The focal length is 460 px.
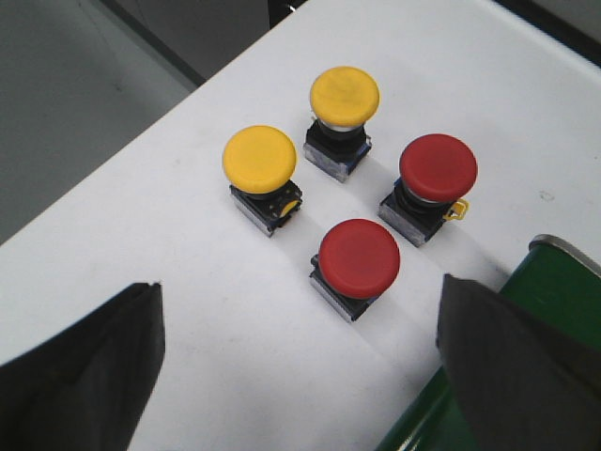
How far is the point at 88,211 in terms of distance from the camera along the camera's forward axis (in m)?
0.30

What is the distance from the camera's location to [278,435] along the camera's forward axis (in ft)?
0.83

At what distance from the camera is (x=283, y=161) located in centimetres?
23.4

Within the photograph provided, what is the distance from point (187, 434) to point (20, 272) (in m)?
0.14

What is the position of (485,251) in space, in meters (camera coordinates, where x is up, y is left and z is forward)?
(-0.030, -0.116, 0.293)

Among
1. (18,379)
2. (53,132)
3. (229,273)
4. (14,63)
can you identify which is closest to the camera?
(18,379)

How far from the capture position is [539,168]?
0.31m

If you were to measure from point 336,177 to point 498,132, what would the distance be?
4.72 inches

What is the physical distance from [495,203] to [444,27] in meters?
0.15

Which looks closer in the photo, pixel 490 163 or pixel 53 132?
pixel 490 163

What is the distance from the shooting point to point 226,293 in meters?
0.28

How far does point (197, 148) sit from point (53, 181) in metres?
0.97

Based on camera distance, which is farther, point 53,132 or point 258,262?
point 53,132

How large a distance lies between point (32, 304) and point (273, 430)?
0.534 ft

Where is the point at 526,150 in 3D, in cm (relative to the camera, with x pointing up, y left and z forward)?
(3.7, -15.5, 32.0)

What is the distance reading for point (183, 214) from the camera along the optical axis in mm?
303

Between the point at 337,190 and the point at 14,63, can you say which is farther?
the point at 14,63

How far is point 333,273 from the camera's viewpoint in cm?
21.3

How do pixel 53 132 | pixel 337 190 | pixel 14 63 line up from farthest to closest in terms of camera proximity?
pixel 14 63 > pixel 53 132 > pixel 337 190

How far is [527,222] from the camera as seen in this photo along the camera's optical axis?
300 mm

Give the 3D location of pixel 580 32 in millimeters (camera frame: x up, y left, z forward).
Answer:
(129, -210, 349)

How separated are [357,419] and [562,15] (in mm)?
323

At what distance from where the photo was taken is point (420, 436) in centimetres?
19.2
